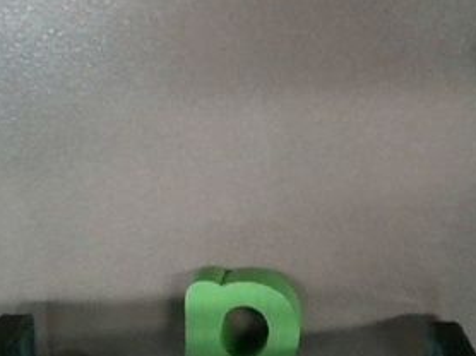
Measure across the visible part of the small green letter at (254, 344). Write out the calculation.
Physical size ≈ 2.4 cm
Edges: (185, 344), (297, 344)
Size in the image = 297 - 185 = 112 px
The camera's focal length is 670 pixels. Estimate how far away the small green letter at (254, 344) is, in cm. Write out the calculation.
Depth = focal length × physical size / size in the image = 670 × 2.4 / 112 = 14.4 cm
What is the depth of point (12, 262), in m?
0.148
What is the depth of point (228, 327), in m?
0.148
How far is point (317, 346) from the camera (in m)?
0.150
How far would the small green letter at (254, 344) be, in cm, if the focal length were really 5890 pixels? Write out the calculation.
Depth = focal length × physical size / size in the image = 5890 × 2.4 / 112 = 126.2 cm
